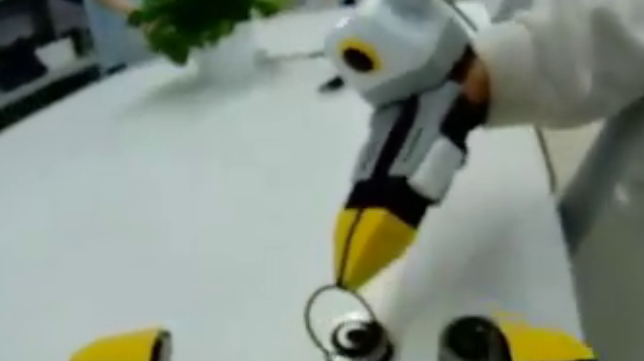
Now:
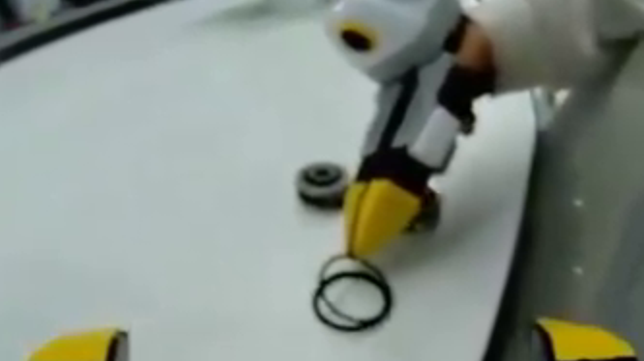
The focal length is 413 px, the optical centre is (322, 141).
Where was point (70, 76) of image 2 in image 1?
[4, 190]
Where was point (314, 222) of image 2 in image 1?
out of view
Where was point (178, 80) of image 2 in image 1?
[126, 191]
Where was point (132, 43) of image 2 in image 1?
[65, 139]
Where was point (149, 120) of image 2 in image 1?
[104, 256]
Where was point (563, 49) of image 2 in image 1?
moved
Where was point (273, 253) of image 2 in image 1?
out of view
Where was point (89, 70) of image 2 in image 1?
[24, 181]
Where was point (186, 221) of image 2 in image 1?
out of view
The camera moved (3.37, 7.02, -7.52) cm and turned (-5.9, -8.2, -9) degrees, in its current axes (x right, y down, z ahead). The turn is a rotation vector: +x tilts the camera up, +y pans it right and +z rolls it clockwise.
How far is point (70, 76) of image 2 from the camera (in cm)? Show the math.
Same point in image 1: (4, 190)
Lens distortion: too large to triangulate
Depth by eye ≈ 67.3 cm
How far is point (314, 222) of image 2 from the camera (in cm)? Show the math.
Same point in image 1: out of view, so can't triangulate
Depth by eye ≈ 29.6 cm
